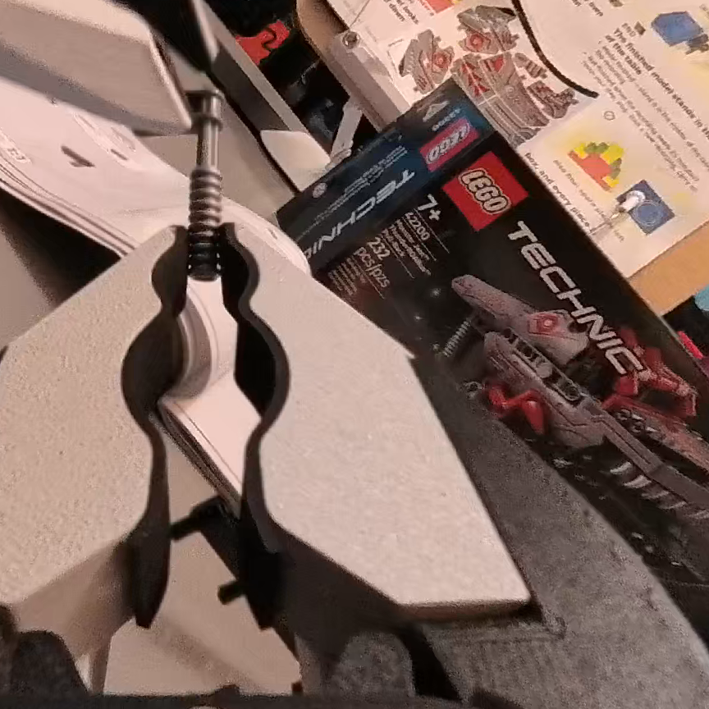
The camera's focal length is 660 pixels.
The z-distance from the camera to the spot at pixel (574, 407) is 37 cm.
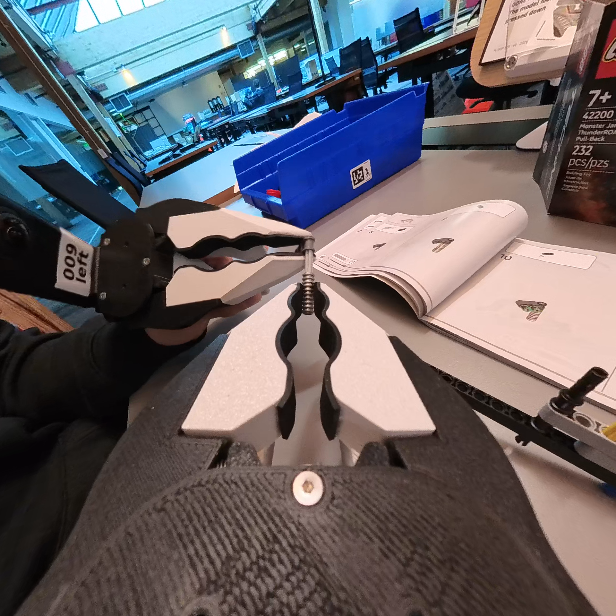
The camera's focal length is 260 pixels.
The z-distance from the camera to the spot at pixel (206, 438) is 6 cm.
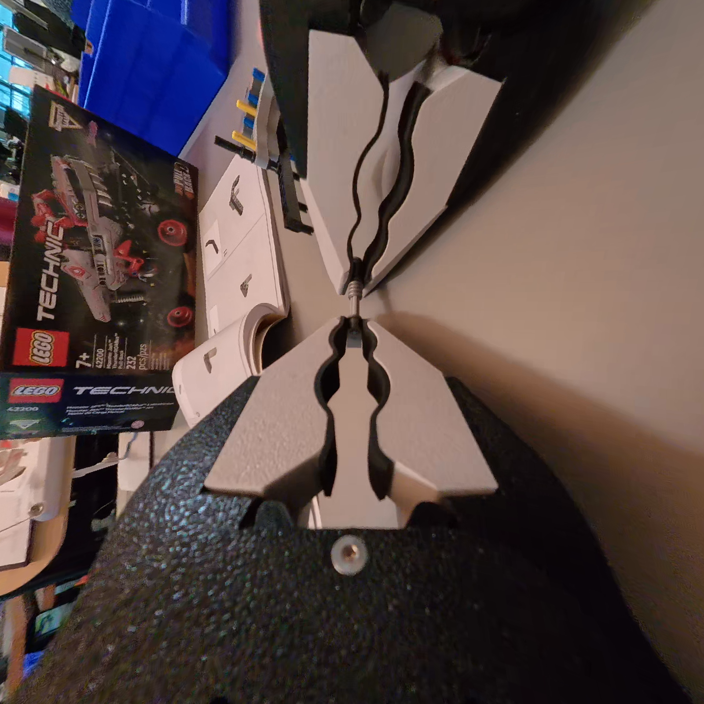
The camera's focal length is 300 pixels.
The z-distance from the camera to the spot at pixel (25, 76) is 367 cm.
